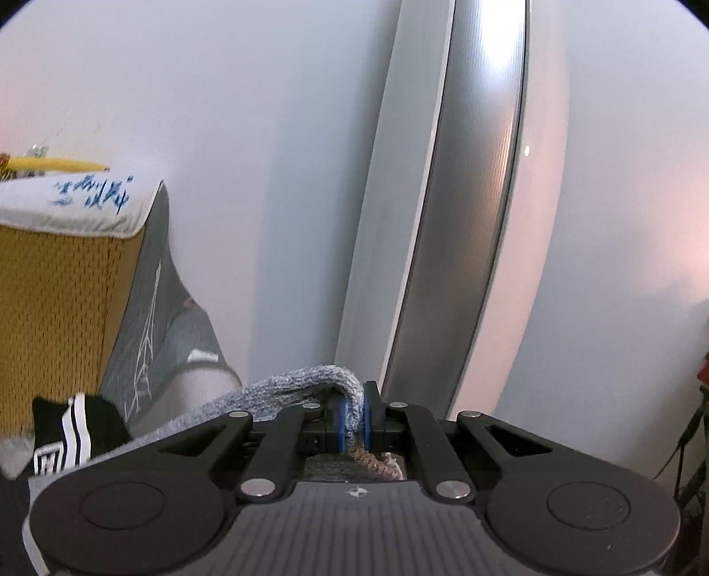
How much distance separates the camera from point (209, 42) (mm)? 470
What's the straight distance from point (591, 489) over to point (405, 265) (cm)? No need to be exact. 44
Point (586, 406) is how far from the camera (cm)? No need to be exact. 72
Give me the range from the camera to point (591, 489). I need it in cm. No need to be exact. 4
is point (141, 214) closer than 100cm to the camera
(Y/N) Y.
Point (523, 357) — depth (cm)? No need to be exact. 75
